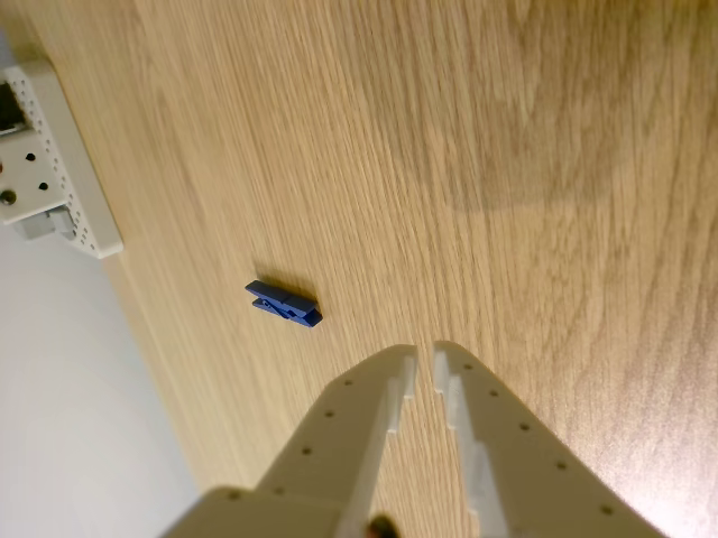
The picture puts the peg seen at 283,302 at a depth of 239 millimeters.
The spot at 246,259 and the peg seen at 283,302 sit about 32 millimeters from each other.
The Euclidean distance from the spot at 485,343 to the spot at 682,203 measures 90 millimeters.
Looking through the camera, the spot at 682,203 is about 111 millimeters away.
